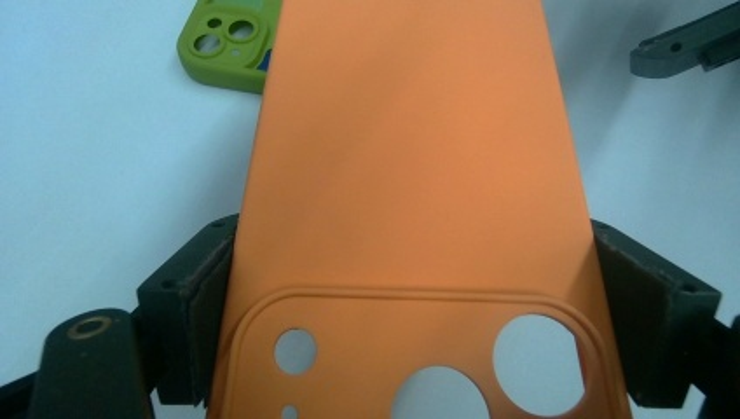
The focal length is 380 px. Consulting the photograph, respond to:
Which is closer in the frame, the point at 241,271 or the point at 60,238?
the point at 241,271

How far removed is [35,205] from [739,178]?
0.33 m

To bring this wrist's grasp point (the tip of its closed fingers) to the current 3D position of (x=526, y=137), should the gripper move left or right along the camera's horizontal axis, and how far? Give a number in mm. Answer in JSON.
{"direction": "right", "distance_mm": 23}

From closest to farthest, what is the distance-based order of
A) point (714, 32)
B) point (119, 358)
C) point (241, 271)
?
point (119, 358) → point (241, 271) → point (714, 32)

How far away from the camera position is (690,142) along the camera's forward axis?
0.20m

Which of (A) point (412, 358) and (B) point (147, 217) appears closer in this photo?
(A) point (412, 358)

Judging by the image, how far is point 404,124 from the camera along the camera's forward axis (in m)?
0.08

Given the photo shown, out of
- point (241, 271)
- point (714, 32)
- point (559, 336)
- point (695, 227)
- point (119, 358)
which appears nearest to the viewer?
point (119, 358)

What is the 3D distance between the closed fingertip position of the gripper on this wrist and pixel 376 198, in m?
0.04

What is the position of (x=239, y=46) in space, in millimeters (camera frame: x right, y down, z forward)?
(-62, -79, 183)

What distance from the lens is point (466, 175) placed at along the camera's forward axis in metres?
0.08

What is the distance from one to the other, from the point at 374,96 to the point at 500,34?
0.04 m

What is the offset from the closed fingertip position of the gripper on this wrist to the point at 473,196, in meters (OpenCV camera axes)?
(0.010, -0.009, -0.037)

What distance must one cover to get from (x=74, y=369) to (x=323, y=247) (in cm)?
4.0

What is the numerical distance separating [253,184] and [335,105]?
0.082 feet

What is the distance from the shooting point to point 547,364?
0.493 feet

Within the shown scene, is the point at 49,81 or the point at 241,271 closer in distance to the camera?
the point at 241,271

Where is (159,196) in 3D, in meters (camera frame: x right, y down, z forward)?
(-0.091, -0.005, 0.165)

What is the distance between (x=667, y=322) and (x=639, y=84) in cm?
20.1

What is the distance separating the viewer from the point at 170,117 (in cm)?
17.9

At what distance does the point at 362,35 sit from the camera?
0.301ft

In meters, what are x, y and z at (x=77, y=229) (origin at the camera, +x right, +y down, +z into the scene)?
(-0.122, 0.009, 0.157)

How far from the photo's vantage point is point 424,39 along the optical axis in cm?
9.1

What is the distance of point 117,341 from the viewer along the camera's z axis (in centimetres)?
5.4

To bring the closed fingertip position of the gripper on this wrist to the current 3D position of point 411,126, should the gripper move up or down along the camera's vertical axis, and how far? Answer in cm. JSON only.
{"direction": "up", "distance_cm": 2.5}

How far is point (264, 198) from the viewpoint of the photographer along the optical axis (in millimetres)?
76
